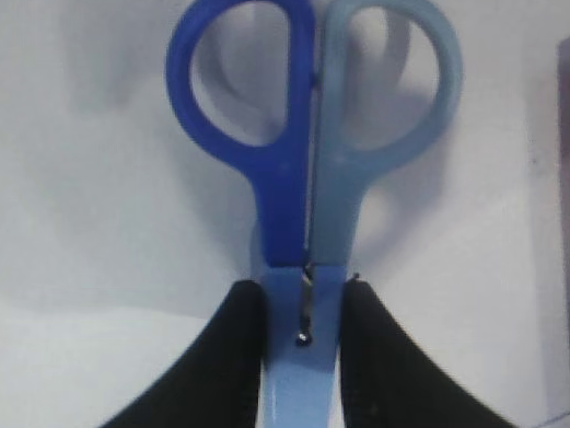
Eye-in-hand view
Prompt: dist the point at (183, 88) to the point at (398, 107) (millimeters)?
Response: They're about 46 millimetres apart.

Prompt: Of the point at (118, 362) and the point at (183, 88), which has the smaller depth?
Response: The point at (183, 88).

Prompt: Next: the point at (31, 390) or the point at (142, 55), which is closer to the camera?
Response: That would be the point at (142, 55).

